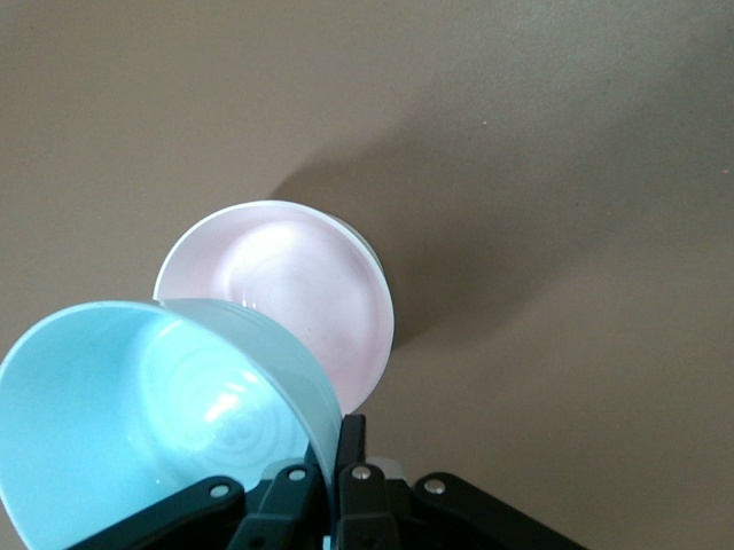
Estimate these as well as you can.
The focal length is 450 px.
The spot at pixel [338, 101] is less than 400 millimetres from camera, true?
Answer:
Yes.
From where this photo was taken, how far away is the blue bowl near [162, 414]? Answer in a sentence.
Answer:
As far as I can tell, the blue bowl near [162, 414] is 189 millimetres from the camera.
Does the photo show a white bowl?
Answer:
Yes.
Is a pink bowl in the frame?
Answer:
Yes.
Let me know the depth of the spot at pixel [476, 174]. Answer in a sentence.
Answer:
From the viewpoint of this photo, the spot at pixel [476, 174] is 239 millimetres away.
